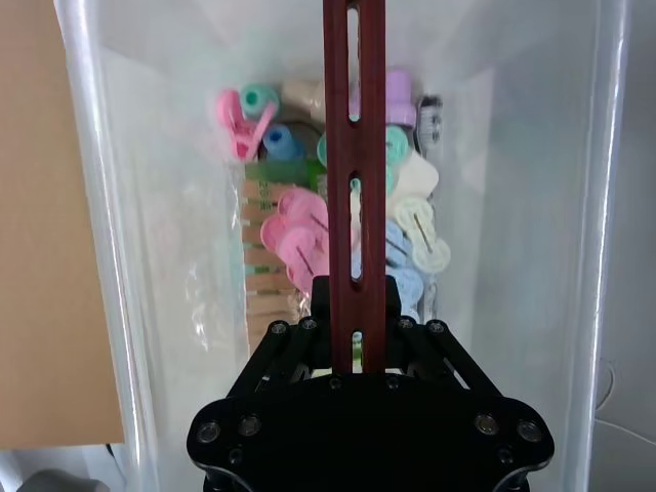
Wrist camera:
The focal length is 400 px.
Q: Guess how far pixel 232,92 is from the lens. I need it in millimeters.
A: around 268 millimeters
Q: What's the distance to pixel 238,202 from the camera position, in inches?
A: around 11.6 inches
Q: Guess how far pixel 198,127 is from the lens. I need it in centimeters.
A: around 29.5 centimeters
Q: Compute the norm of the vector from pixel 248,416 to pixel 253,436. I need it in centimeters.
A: around 0.7 centimeters
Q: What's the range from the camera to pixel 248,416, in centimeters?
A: around 11.2 centimeters
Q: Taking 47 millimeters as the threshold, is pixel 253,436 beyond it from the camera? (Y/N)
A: Y
